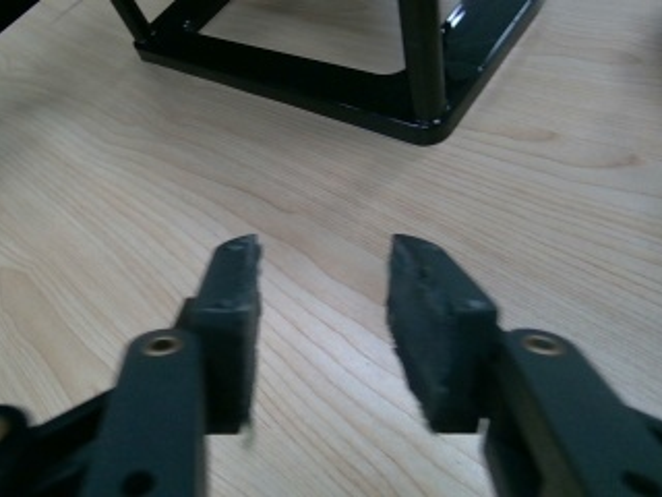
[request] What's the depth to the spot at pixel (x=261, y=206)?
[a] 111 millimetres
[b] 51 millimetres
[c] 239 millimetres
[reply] [c] 239 millimetres
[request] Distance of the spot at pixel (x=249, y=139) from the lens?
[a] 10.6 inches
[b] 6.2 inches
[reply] [a] 10.6 inches
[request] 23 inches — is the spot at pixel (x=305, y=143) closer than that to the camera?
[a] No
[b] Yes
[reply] [b] Yes
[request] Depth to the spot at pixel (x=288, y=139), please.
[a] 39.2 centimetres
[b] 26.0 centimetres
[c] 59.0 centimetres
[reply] [b] 26.0 centimetres
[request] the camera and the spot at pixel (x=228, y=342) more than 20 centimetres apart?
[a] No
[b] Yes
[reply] [a] No
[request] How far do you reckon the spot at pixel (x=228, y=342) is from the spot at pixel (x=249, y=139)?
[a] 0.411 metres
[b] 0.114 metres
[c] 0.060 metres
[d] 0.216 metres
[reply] [d] 0.216 metres
